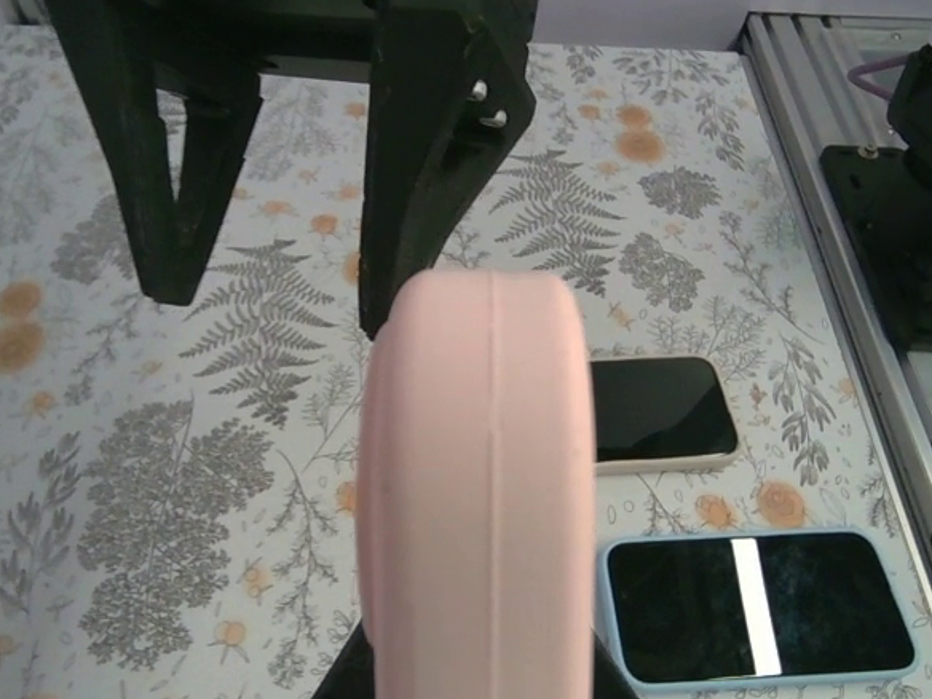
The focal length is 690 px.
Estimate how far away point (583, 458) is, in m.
0.063
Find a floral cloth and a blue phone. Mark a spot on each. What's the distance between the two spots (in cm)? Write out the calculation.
Floral cloth: pixel (69, 452), depth ≈ 40.2 cm
Blue phone: pixel (754, 605), depth ≈ 35.0 cm
Difference across the image ≈ 38.5 cm
Depth difference = 40.2 - 35.0 = 5.2 cm
Total distance = sqrt(difference across the image^2 + depth difference^2) = sqrt(38.5^2 + 5.2^2) = 38.8 cm
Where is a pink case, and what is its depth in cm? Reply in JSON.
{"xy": [477, 404], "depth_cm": 6.4}
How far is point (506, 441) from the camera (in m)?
0.063
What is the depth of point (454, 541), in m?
0.061
